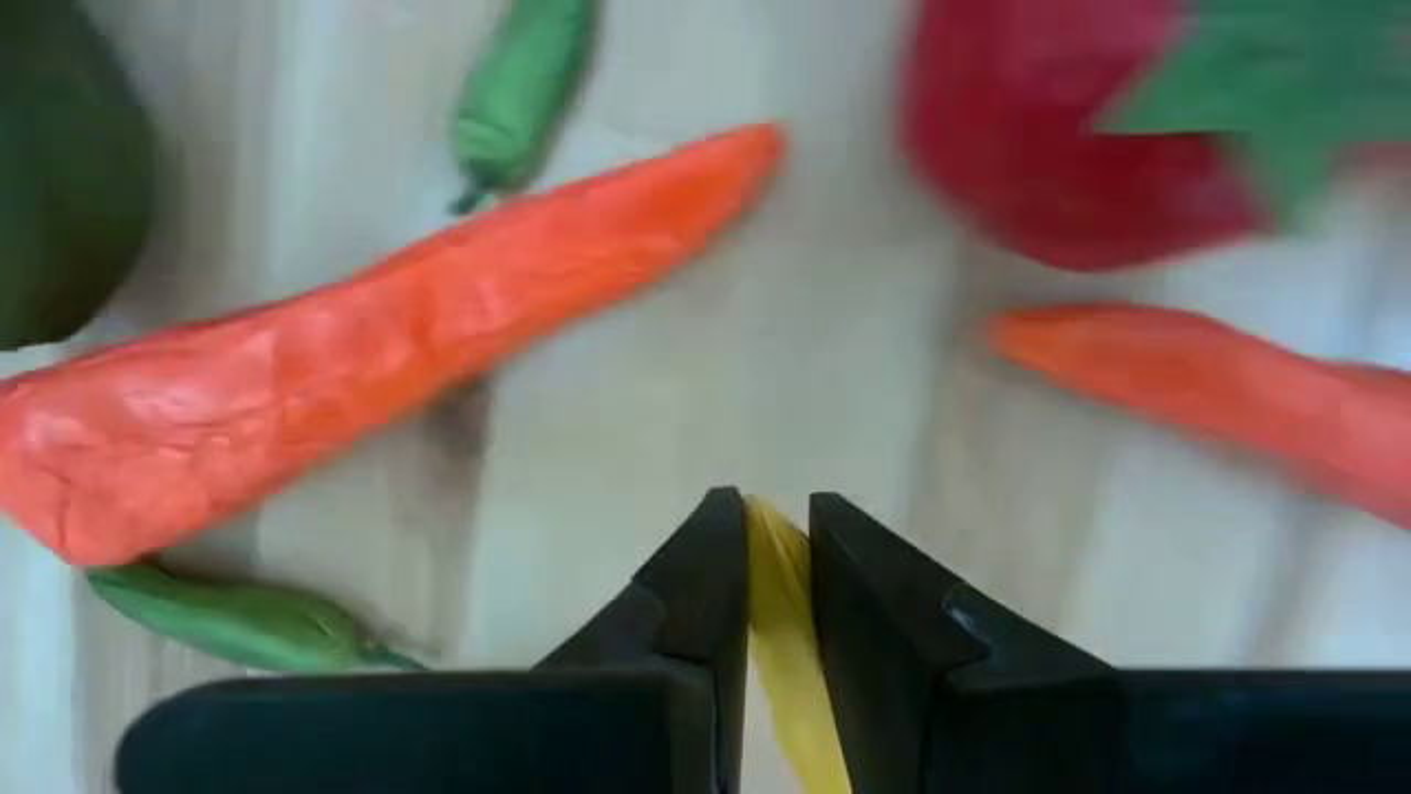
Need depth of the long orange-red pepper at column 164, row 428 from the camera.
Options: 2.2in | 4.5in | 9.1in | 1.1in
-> 4.5in
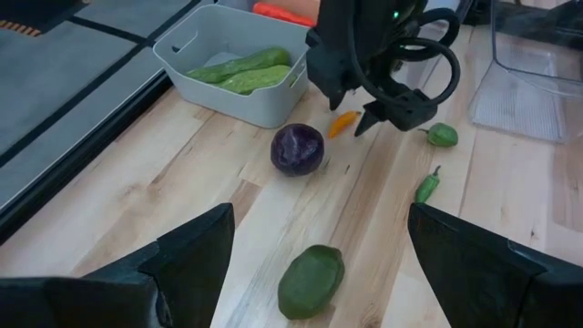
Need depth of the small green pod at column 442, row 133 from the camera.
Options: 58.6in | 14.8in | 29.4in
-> 14.8in
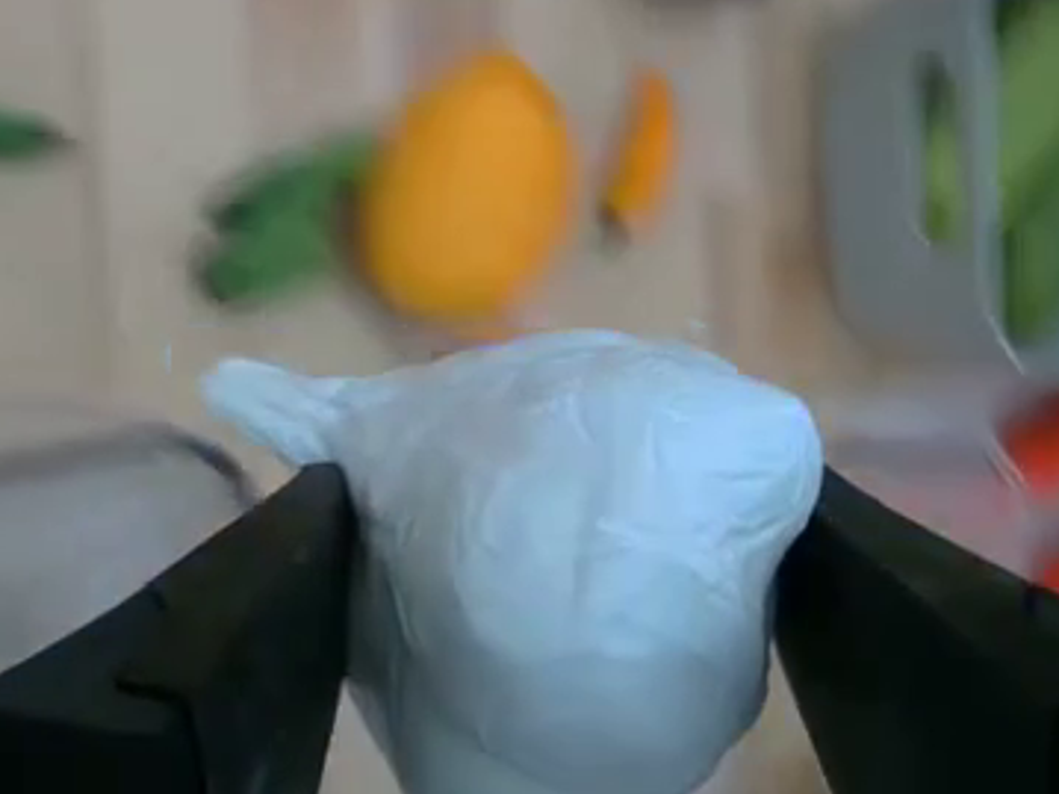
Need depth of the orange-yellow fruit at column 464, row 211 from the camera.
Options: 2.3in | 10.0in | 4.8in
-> 10.0in
